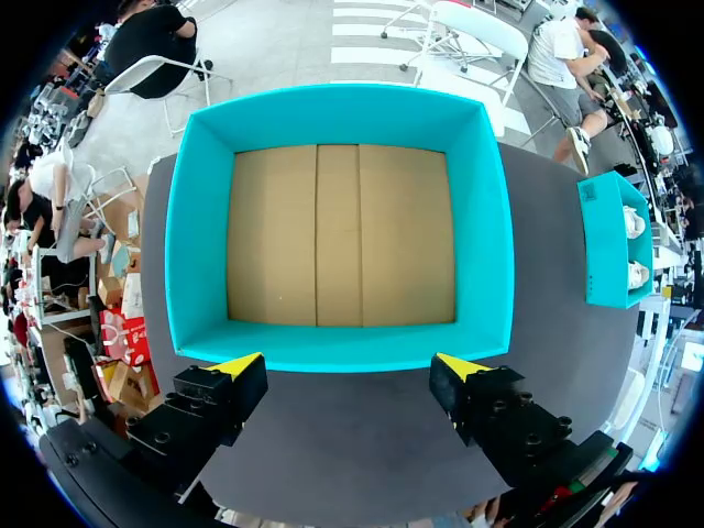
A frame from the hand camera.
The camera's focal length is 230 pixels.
The z-distance from the camera to the spot at 457,167 is 30 centimeters.
Looking at the spot at 187,289 and the spot at 403,190, the one further back is the spot at 403,190.
The scene depth at the spot at 378,315 is 33 centimeters.
Straight-line distance, the spot at 457,167 to the spot at 294,216: 26 centimeters.
The distance from the camera to the spot at 380,138 is 31 centimeters.
The distance of the spot at 403,190 from the spot at 227,267 is about 30 centimeters.
